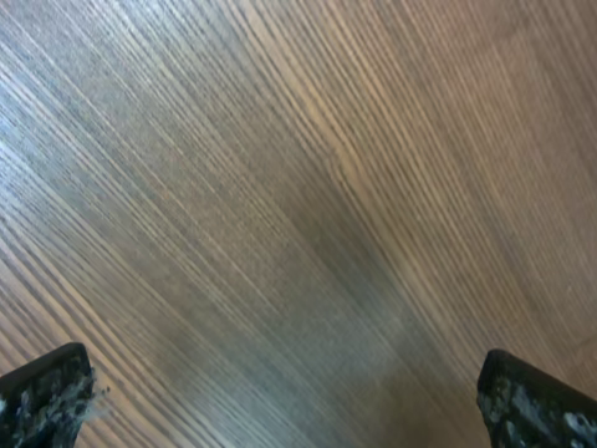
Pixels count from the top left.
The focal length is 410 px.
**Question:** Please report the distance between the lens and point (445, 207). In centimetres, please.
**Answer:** Estimated at 18.4 cm.

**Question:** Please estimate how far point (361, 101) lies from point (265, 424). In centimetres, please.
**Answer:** Roughly 16.5 cm.

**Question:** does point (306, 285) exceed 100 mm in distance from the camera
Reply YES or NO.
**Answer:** YES

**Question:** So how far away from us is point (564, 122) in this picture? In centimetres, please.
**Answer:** Looks like 17.9 cm.

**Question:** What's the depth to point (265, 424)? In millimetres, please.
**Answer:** Point (265, 424) sits about 207 mm away.

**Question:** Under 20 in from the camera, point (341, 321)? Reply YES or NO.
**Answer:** YES

